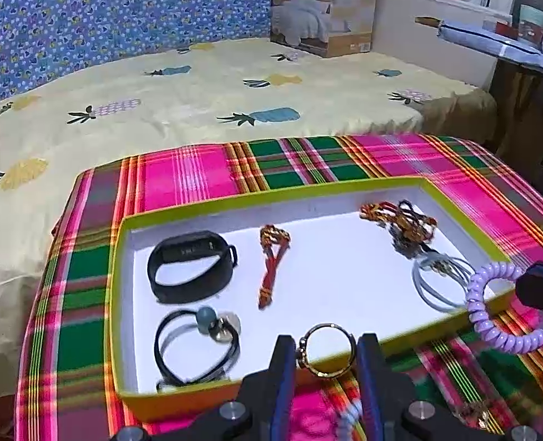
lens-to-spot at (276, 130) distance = 0.639 m
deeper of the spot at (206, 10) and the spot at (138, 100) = The spot at (206, 10)
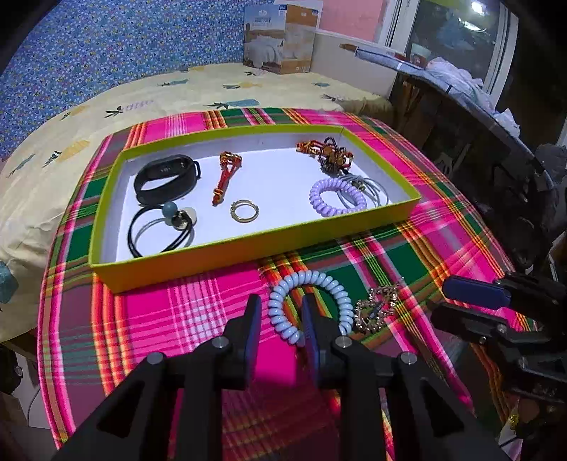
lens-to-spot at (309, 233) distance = 0.148 m
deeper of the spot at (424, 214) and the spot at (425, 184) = The spot at (425, 184)
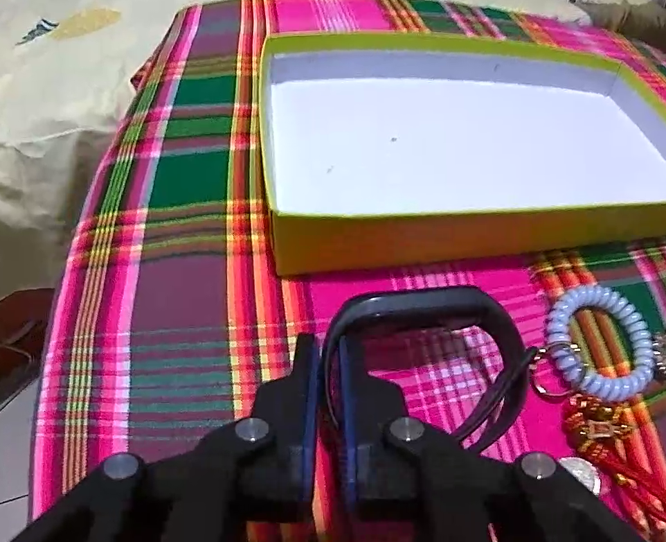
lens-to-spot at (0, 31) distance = 0.486 m
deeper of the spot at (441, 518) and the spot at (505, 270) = The spot at (505, 270)
